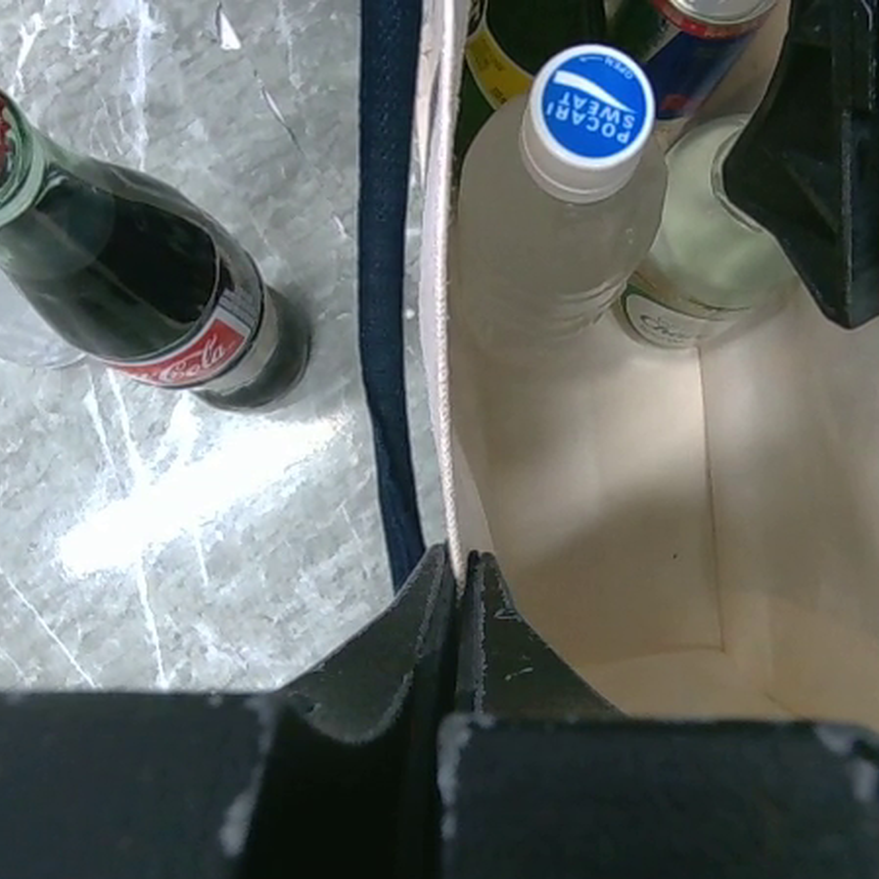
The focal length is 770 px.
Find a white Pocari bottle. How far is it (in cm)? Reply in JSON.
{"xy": [564, 175], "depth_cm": 18.2}
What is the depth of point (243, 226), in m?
0.374
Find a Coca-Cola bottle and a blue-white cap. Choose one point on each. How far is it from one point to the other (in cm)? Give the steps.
Coca-Cola bottle: pixel (141, 282), depth ≈ 19.9 cm
Blue-white cap: pixel (590, 102), depth ≈ 17.6 cm
Difference in the image plane ≈ 12.0 cm
Depth difference = 19.9 - 17.6 = 2.3 cm
Distance = √(difference in the image plane² + depth difference²) = √(12.0² + 2.3²) = 12.2 cm
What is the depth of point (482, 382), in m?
0.376
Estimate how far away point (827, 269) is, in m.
0.187
